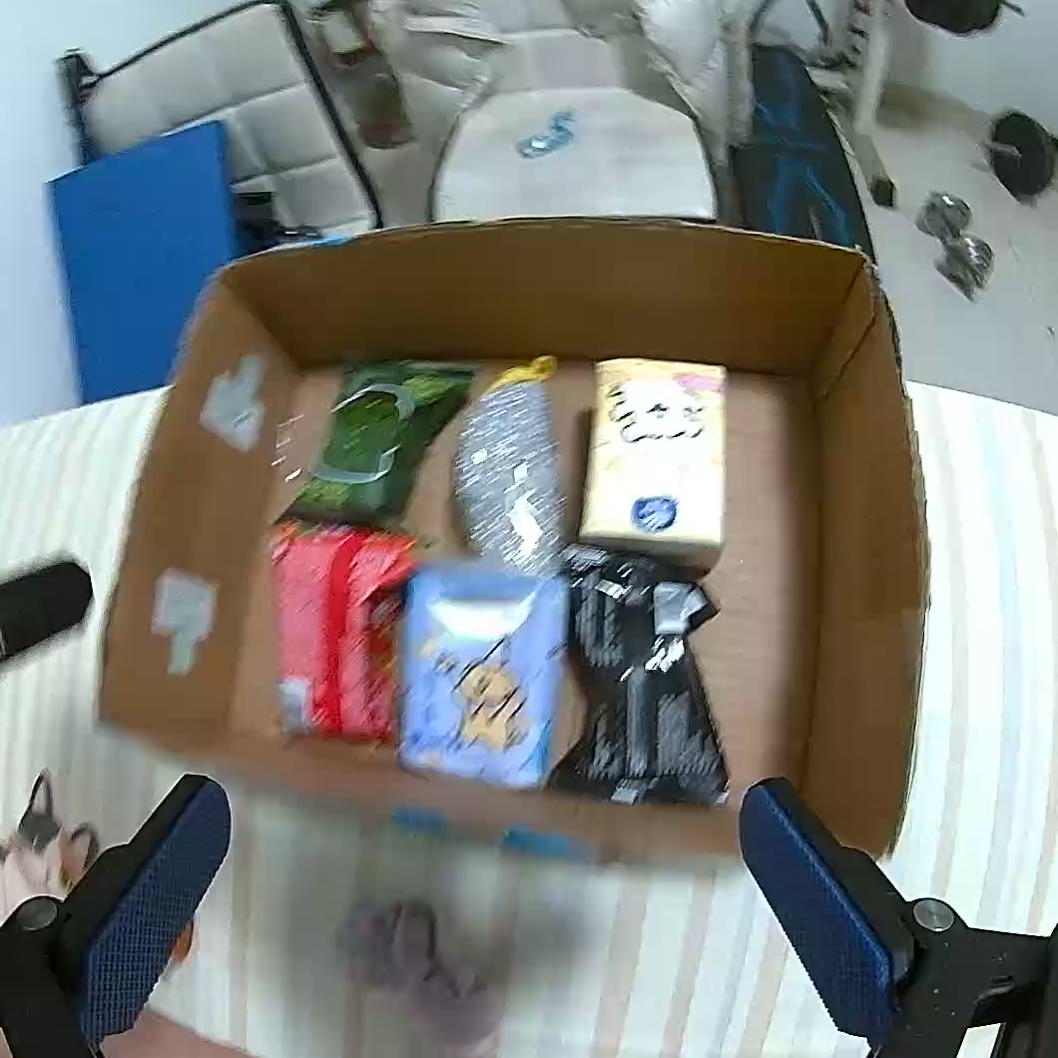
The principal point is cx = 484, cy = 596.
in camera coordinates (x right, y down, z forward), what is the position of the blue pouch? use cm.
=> (0.2, 4.1, 26.2)
